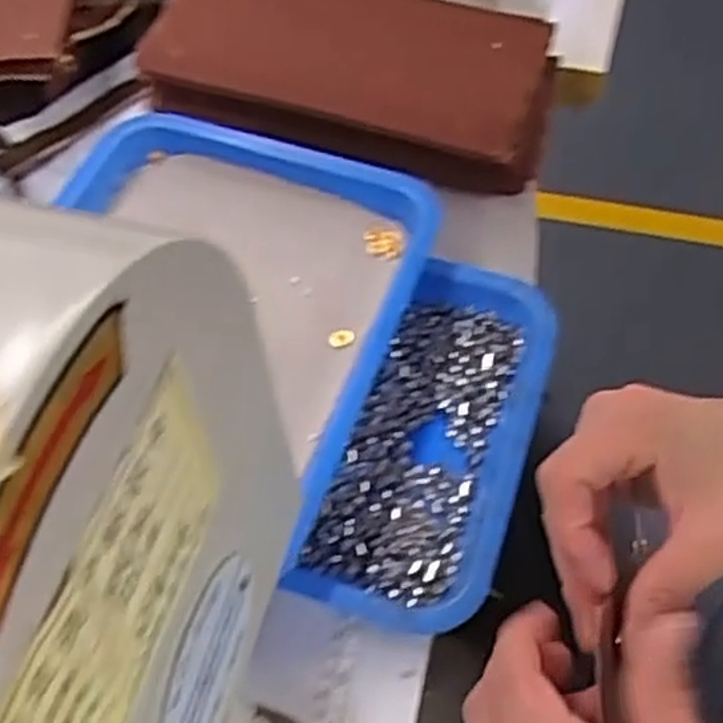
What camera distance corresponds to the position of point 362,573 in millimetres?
485

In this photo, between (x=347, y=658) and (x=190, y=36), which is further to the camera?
(x=190, y=36)

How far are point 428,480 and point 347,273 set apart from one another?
13.5 centimetres

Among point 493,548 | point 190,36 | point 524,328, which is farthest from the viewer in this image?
point 190,36

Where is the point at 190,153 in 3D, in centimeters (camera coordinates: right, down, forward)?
(-10.8, -13.1, 59.1)

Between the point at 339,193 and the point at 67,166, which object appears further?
the point at 67,166

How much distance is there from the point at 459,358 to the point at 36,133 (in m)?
0.33

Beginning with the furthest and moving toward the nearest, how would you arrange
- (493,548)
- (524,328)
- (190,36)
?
(190,36) → (524,328) → (493,548)

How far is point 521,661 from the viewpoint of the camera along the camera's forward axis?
326 millimetres

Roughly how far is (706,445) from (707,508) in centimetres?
2.4

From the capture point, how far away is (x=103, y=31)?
64.6 centimetres

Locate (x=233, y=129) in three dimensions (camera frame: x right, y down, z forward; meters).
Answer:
(-0.081, -0.146, 0.589)

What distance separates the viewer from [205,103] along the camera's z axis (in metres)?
0.61

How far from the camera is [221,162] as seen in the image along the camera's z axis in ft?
1.93

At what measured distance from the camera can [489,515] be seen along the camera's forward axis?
475mm

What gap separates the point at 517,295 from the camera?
1.804 ft

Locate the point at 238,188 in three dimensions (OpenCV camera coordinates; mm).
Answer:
(-77, -108, 582)

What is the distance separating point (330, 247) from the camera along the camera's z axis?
0.56 metres

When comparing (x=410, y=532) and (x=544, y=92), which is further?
(x=544, y=92)

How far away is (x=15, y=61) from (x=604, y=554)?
47.5 cm

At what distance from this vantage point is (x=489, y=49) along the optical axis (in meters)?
0.61

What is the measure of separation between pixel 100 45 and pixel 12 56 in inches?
2.89

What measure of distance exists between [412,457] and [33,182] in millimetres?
326
